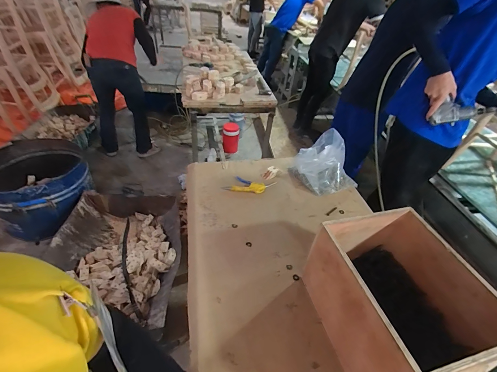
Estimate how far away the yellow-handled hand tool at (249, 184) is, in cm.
102.2
